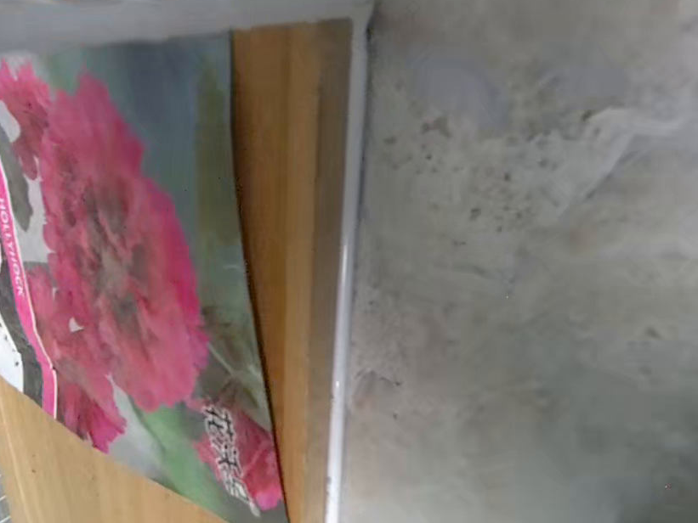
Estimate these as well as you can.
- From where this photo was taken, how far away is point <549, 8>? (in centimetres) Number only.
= 8.4
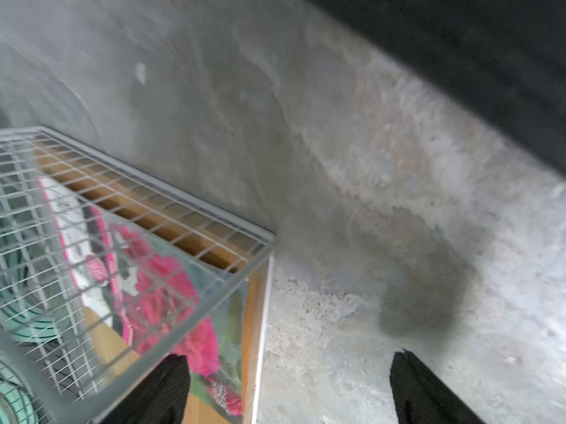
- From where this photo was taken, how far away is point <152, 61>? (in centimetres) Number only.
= 11.8
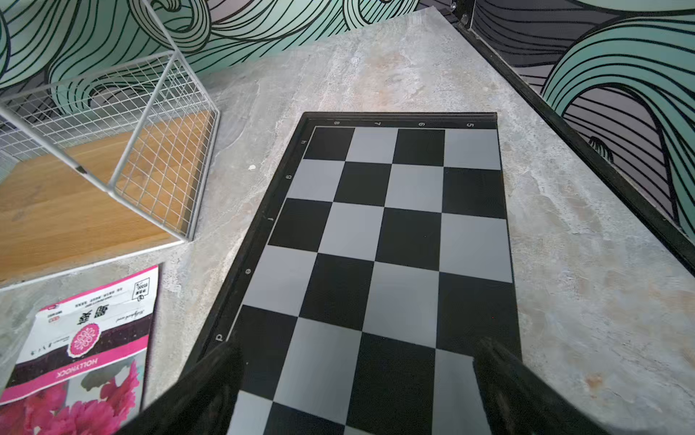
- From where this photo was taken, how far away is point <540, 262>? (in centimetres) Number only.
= 17.4
